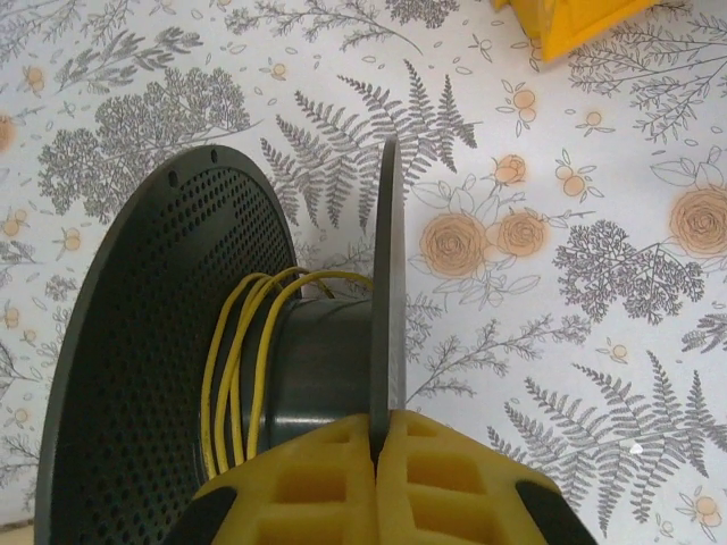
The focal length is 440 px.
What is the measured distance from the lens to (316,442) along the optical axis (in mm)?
78

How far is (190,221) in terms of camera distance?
14.1cm

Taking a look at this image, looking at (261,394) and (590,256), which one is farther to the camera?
(590,256)

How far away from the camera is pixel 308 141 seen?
284 millimetres

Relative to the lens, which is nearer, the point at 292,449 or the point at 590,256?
the point at 292,449

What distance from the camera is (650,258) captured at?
0.261 meters

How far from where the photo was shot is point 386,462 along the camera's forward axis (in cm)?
7.0

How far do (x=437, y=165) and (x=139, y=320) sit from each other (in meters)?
0.206

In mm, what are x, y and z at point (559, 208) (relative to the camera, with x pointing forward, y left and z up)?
(267, -116, 39)

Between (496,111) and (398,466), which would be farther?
(496,111)

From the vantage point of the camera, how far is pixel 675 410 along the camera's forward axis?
0.843ft

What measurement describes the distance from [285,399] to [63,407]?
0.066m

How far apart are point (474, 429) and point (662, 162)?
0.643ft

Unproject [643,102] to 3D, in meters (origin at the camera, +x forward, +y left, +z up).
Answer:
(0.263, -0.166, 0.103)

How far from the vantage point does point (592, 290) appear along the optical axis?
26.4 centimetres

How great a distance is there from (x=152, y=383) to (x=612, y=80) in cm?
29.3

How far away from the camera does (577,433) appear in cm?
26.3
